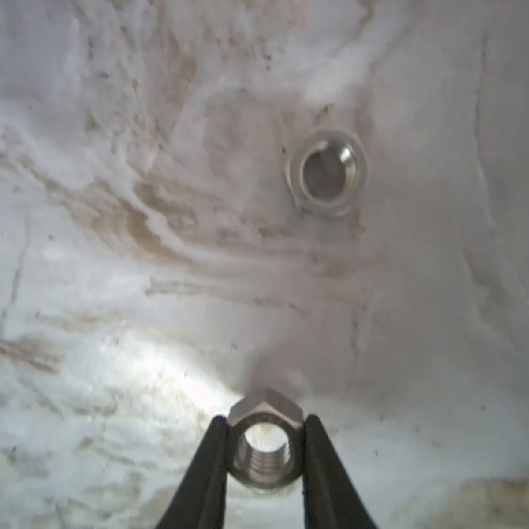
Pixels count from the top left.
Measured across, the silver nut at (x=326, y=171) comes to 26 millimetres.
The distance from the camera to the silver nut at (x=326, y=171) comes out to 95 millimetres.
